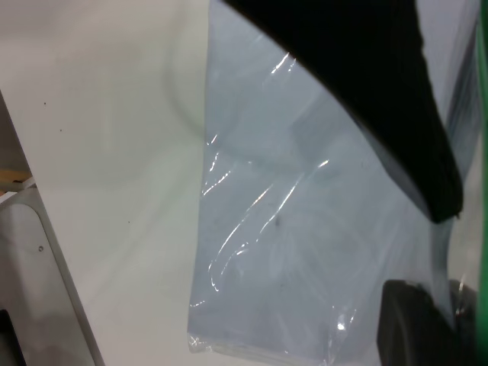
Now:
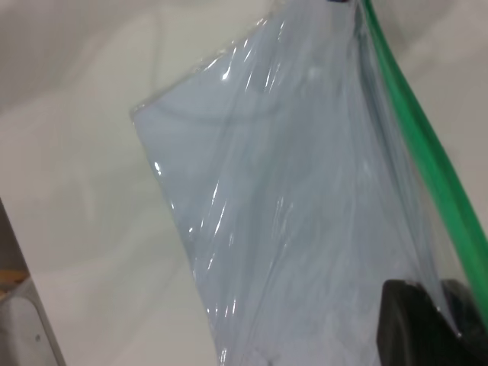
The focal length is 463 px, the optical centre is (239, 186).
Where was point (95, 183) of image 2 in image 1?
[118, 91]
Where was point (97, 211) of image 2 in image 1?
[119, 126]
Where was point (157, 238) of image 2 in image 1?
[191, 166]
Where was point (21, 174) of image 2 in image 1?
[28, 72]
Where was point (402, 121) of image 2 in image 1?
out of view
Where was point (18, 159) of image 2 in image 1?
[24, 53]
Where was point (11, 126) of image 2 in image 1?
[17, 11]
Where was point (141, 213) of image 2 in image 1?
[173, 135]
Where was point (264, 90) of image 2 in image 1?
out of view
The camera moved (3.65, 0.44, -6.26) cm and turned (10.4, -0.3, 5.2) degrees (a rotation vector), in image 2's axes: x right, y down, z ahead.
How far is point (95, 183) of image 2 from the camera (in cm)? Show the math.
Same point in image 1: (118, 91)
Lens distortion: small
With the camera's turn undone = (118, 91) rotated by (-10.4, 0.3, -5.2) degrees = (119, 187)
Shift in x = 119 - 95 = 24 px
Pixels from centre = 119 - 239 = -120 px
Depth = (focal length · move right - pixels from centre · move ahead) / shift = (463 · 3.65 - (-120) · (-6.26)) / 24 = (1689.95 - 751.2) / 24 = 938.75 / 24 = 39.1 cm
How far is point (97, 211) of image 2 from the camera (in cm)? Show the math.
Same point in image 1: (119, 126)
Lens distortion: small
With the camera's turn undone = (119, 126) rotated by (-10.4, 0.3, -5.2) degrees = (121, 221)
Shift in x = 121 - 97 = 24 px
Pixels from centre = 121 - 239 = -118 px
Depth = (focal length · move right - pixels from centre · move ahead) / shift = (463 · 3.65 - (-118) · (-6.26)) / 24 = (1689.95 - 738.68) / 24 = 951.27 / 24 = 39.6 cm
